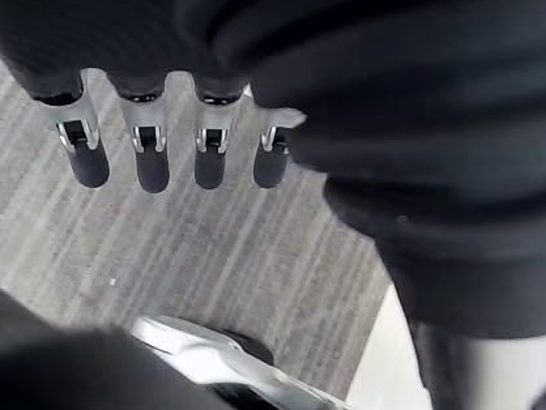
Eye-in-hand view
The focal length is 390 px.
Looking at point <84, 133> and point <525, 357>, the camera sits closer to point <525, 357>.
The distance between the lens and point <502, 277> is 7.6 centimetres.
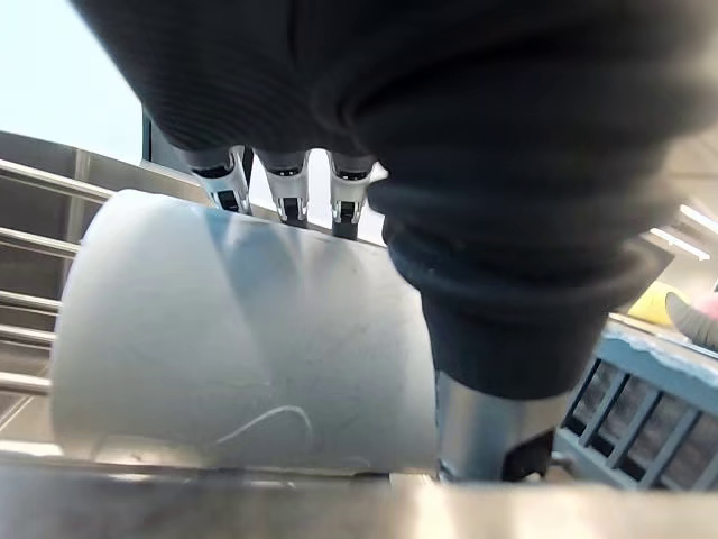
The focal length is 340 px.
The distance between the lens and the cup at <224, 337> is 9.6 centimetres.
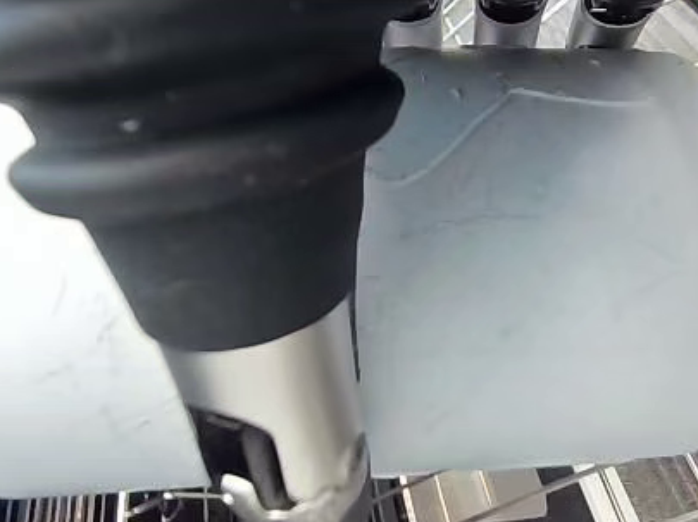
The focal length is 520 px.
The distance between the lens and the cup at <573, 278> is 8.6 centimetres.
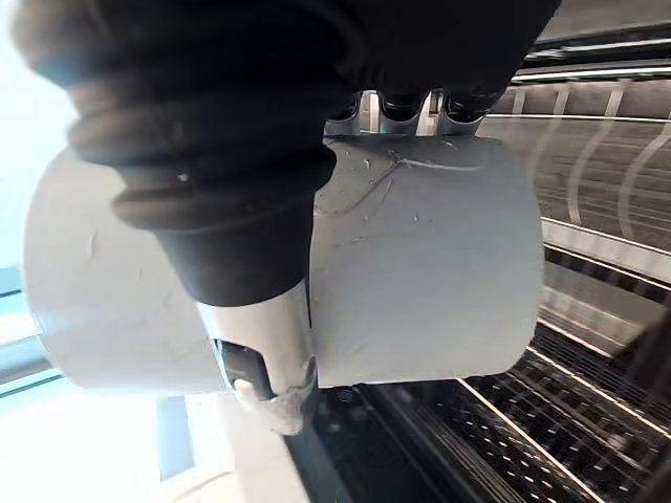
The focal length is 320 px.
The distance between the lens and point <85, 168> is 8.2 centimetres.
